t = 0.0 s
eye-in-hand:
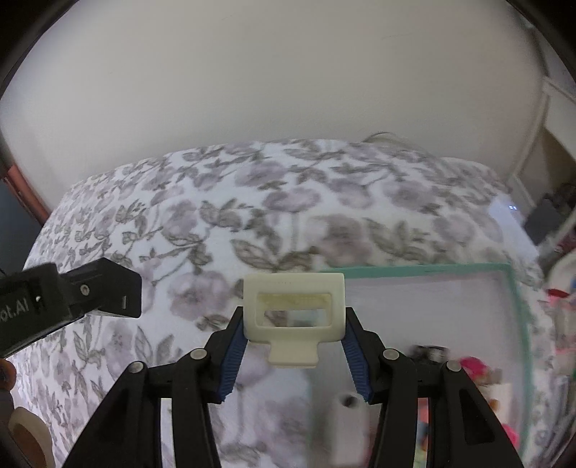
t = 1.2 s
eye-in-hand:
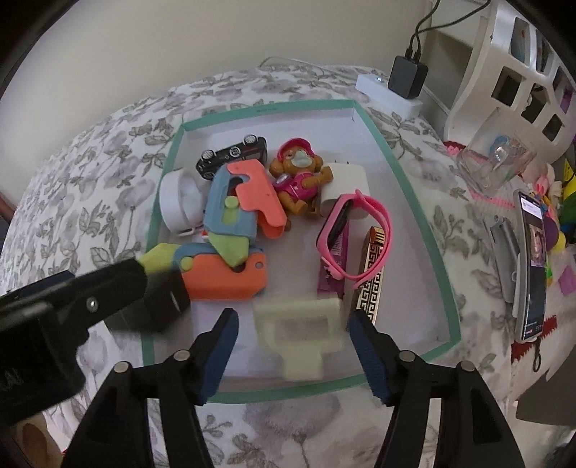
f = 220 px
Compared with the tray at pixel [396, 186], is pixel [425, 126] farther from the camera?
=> Yep
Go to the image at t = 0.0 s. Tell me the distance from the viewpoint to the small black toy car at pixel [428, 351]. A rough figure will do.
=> 0.14 m, roughly.
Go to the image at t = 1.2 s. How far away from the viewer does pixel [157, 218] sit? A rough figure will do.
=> It's roughly 0.17 m from the lens.
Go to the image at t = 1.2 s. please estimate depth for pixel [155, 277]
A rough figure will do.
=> I'd say 0.12 m.
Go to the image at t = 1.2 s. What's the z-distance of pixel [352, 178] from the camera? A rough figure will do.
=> Somewhere near 0.18 m.
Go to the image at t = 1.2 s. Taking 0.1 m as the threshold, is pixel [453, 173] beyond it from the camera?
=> Yep
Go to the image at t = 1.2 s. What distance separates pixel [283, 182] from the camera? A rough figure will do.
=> Around 0.17 m.
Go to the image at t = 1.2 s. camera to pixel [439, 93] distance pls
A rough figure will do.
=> Pixel [439, 93] sits about 0.29 m away.
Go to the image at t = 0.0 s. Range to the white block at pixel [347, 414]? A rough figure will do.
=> Its depth is about 0.11 m.
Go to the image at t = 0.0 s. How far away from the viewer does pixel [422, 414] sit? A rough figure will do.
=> Somewhere near 0.10 m.
